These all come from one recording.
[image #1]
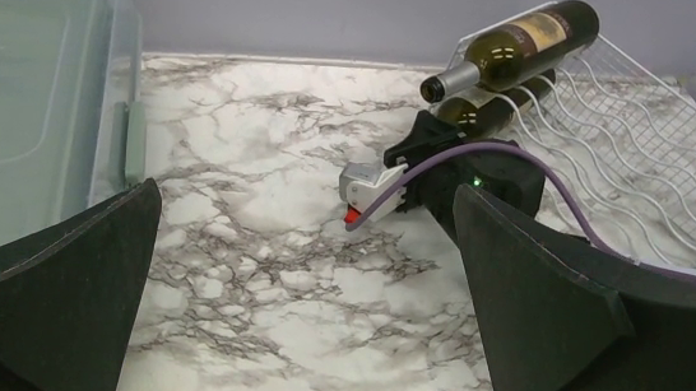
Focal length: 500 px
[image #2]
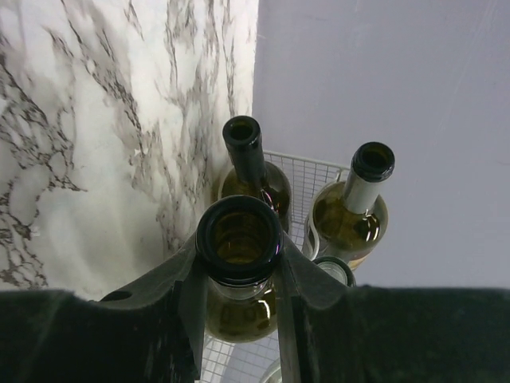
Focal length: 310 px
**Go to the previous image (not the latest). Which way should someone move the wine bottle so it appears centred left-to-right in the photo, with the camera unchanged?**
left

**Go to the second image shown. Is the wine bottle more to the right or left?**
right

